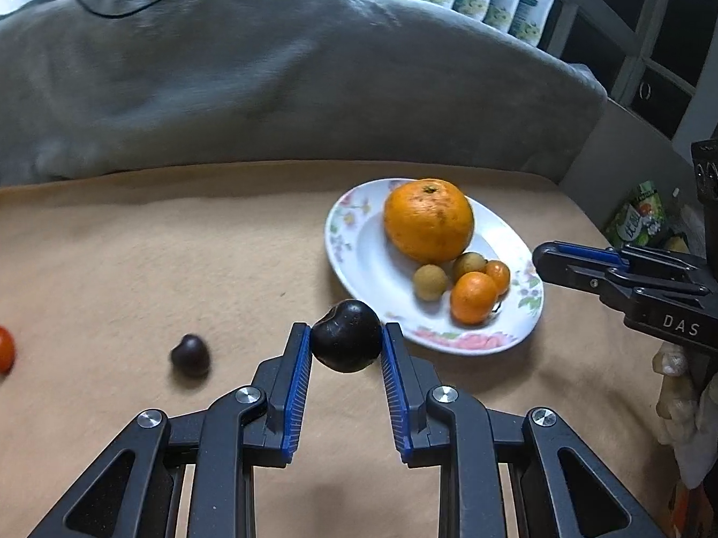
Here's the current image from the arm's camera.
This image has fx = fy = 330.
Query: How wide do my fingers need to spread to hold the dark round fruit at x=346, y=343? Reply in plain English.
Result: The dark round fruit at x=346, y=343 measures 2.6 cm across.
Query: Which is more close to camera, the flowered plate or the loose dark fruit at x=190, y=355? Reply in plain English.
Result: When the flowered plate and the loose dark fruit at x=190, y=355 are compared by distance to the camera, the closer is the loose dark fruit.
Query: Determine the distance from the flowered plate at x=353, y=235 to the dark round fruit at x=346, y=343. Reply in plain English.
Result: The dark round fruit at x=346, y=343 lies at a distance from the flowered plate of about 14.8 cm.
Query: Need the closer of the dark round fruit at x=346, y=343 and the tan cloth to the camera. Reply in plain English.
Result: The nearer to the camera, of the dark round fruit at x=346, y=343 and the tan cloth, is the dark round fruit.
